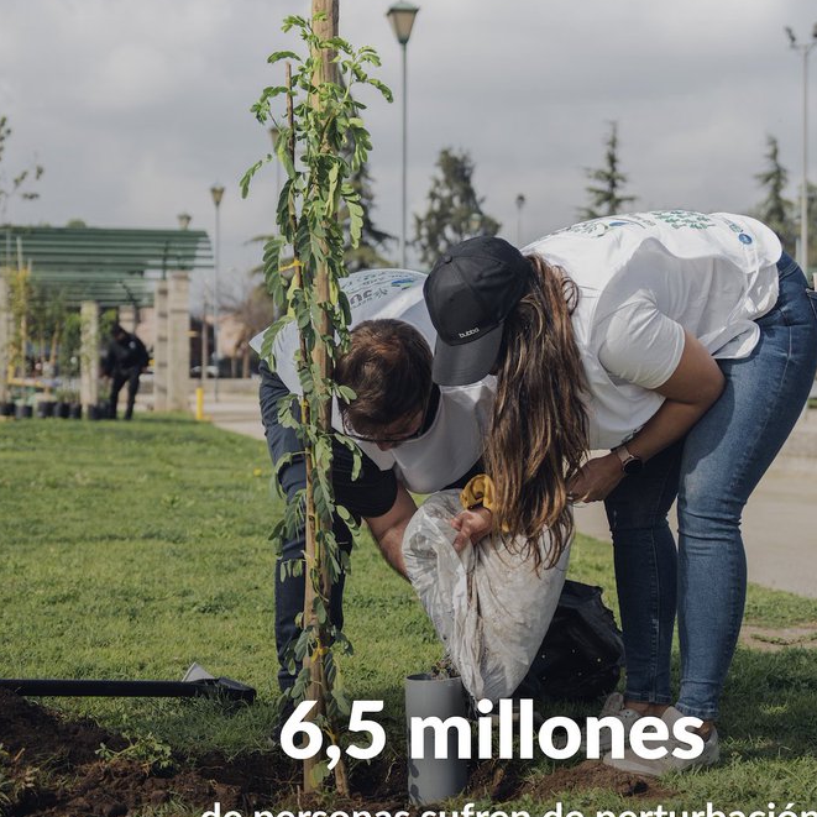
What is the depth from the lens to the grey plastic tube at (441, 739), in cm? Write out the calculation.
Edges: (432, 673), (437, 803)
Physical size across the view ≈ 32.0 cm
Size in pixels = √((437 − 432)² + (803 − 673)²) = 130 px
Focal length ≈ 1430 px
Depth = focal length × physical size ÷ size in pixels = 1430 × 32.0 ÷ 130 = 352.0 cm
